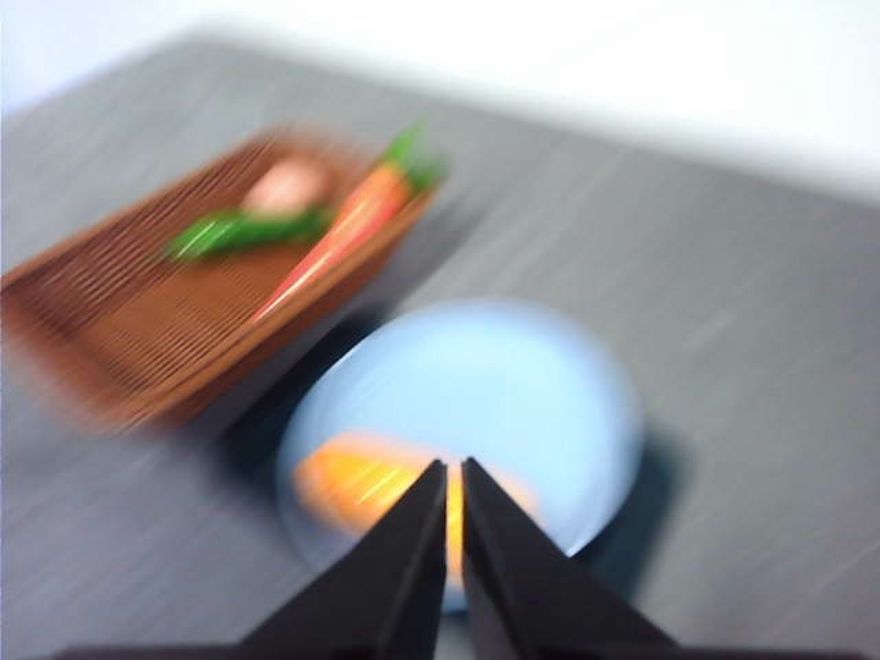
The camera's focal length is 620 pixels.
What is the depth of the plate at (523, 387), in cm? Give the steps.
Physical size ≈ 24.3 cm
Edges: (285, 440), (638, 421)
Size in pixels = √((638 − 285)² + (440 − 421)²) = 354 px
Distance from the camera = focal length × physical size / size in pixels = 620 × 24.3 / 354 = 42.6 cm
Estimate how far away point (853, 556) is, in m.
0.35
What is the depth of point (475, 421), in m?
0.42
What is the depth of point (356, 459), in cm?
36.0
